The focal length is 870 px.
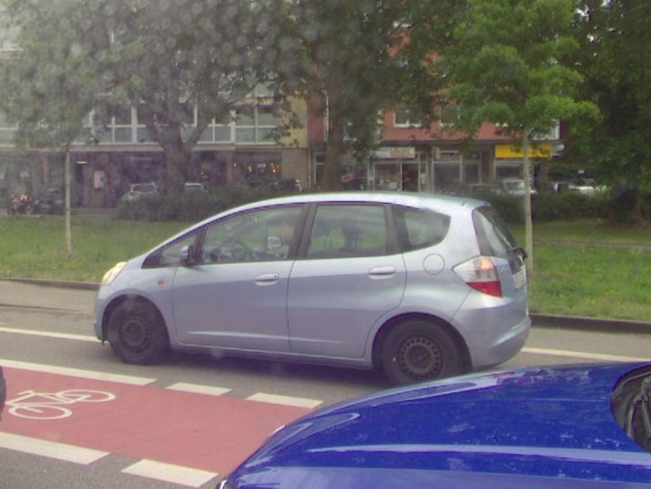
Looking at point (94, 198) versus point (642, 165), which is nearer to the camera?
point (642, 165)

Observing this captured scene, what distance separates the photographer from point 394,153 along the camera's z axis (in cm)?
5265

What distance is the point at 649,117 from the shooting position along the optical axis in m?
27.7

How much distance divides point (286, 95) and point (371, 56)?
42.6ft

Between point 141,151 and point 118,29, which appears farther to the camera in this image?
point 141,151

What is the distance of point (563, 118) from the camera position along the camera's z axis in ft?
48.7

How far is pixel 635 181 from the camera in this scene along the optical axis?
87.1 ft

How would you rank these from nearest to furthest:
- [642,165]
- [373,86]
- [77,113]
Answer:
[77,113] < [642,165] < [373,86]

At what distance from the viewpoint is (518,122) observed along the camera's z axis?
1516cm

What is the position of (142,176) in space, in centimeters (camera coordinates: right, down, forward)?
(-1089, -384, 5093)

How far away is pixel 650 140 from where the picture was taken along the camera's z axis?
93.0ft

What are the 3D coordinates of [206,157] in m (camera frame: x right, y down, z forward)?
(-7.00, -4.90, 50.70)

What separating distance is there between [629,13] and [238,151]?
27163 millimetres

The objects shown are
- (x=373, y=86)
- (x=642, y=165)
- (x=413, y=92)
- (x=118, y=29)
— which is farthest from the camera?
(x=118, y=29)

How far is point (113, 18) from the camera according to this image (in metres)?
39.6

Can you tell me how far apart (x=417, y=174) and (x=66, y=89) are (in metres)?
41.8

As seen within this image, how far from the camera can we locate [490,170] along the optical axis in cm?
5439

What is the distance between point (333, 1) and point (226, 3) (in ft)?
19.5

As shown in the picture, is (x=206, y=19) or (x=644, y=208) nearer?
(x=206, y=19)

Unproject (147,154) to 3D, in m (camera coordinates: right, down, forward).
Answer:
(-10.39, -5.03, 49.93)

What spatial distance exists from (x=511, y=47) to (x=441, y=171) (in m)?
42.9

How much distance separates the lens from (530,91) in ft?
47.3

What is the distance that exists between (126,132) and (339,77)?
808 inches
